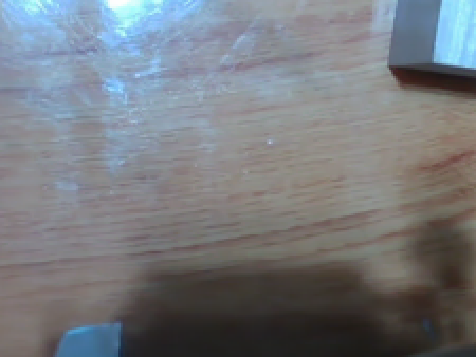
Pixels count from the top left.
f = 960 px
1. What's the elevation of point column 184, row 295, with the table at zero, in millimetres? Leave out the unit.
0
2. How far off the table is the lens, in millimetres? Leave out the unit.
426
